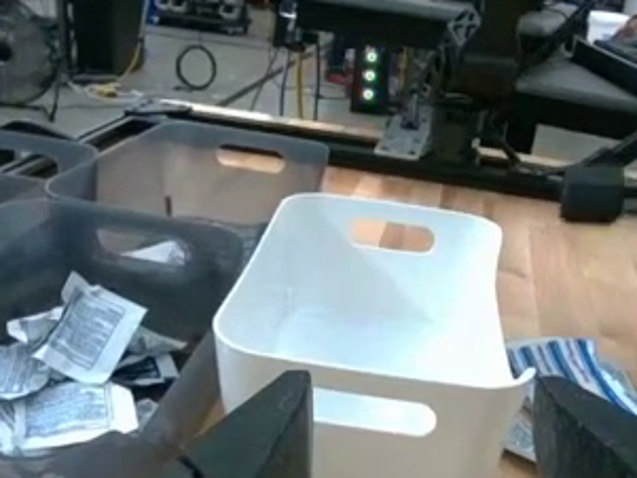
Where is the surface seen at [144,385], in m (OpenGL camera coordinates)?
(-0.088, -0.076, -0.354)

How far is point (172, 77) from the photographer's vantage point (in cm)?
384.2

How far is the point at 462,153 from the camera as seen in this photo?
0.777 m

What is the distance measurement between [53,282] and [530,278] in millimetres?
364

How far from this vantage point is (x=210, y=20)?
4327mm

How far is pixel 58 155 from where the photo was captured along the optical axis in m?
0.570

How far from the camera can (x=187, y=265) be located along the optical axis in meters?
0.439

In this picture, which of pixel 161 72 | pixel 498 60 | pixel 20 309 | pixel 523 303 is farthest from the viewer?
pixel 161 72

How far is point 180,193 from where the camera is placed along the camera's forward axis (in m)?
0.598

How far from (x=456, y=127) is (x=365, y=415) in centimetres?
52.1

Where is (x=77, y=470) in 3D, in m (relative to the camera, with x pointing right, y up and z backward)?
(-0.087, -0.084, -0.249)

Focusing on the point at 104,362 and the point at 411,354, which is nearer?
the point at 104,362

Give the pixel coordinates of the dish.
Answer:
(362, 352)

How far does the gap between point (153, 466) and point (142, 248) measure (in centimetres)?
18.9

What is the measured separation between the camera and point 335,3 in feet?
3.668

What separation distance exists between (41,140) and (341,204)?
0.925 ft

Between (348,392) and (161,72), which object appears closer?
(348,392)

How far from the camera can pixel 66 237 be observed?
1.449ft
